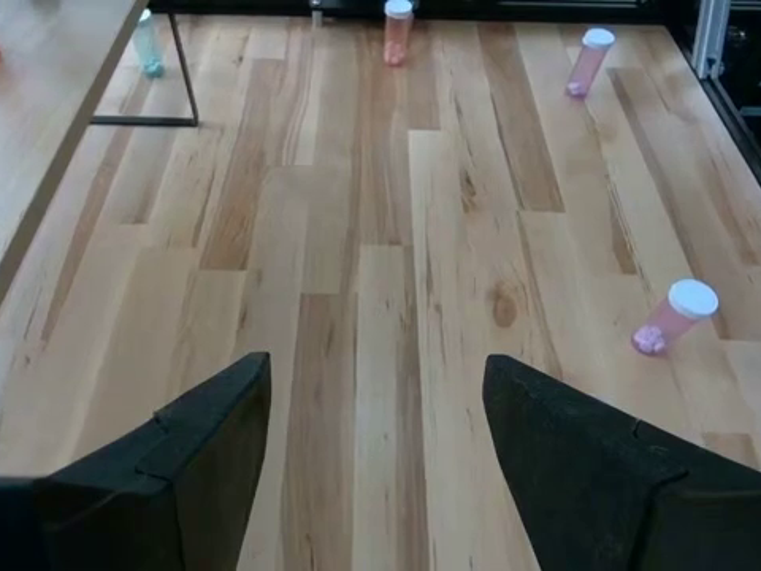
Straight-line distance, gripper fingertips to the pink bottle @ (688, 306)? Approximately 11.4 in.
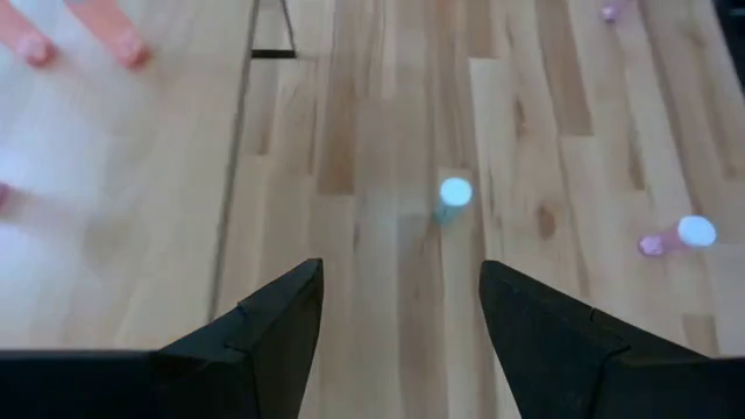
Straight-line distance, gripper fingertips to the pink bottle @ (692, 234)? Approximately 13.1 in.
